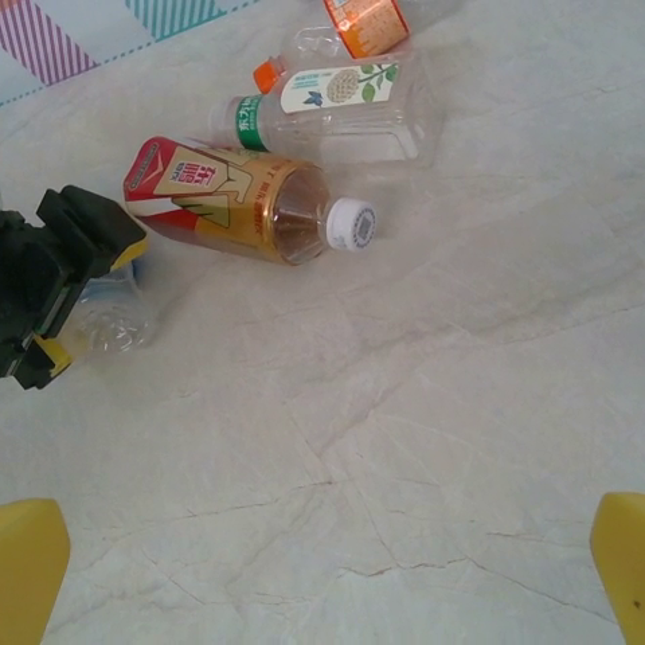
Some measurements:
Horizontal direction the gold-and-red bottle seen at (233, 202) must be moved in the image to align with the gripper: right.
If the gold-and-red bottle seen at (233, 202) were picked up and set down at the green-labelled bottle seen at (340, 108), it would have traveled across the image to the right.
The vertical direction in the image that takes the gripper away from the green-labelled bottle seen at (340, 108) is down.
